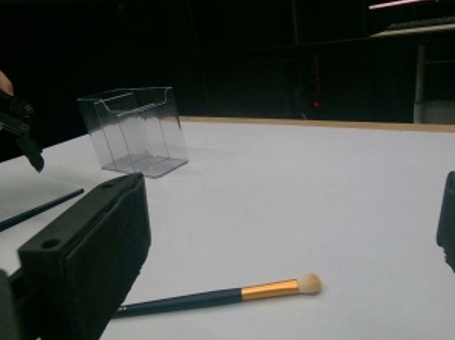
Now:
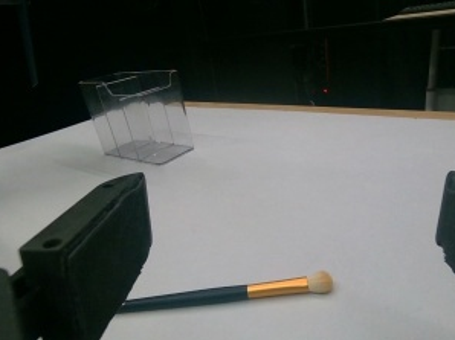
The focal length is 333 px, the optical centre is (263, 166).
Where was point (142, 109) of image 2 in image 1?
[139, 124]
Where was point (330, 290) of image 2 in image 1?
[319, 291]
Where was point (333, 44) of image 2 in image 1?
[323, 59]
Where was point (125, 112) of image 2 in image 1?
[122, 126]
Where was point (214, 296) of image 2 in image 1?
[210, 299]
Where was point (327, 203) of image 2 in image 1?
[316, 212]
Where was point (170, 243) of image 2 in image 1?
[167, 251]
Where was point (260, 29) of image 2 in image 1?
[251, 45]
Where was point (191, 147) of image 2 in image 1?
[186, 160]
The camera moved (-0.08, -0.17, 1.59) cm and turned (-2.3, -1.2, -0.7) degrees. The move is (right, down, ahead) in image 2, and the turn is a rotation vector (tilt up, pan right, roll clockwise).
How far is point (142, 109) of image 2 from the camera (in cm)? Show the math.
Same point in image 1: (139, 124)
Lens distortion: small
Without the rotation = (139, 124) rotated by (2.3, 1.2, 0.7) degrees = (147, 109)
Disparity in x = 147 - 142 = 5 px, too small to triangulate
Estimated depth ≈ 36.9 cm
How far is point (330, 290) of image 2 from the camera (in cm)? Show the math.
Same point in image 1: (319, 291)
Lens distortion: small
Without the rotation = (319, 291) rotated by (2.3, 1.2, 0.7) degrees = (324, 277)
Disparity in y = 277 - 290 = -13 px
Pixels from centre = 277 - 166 = 111 px
Depth = (focal length × move down - pixels from centre × move ahead) / disparity = (333 × (-0.17) - 111 × 1.59) / (-13) = (-56.61 - 176.49) / (-13) = -233.1 / (-13) = 17.9 cm
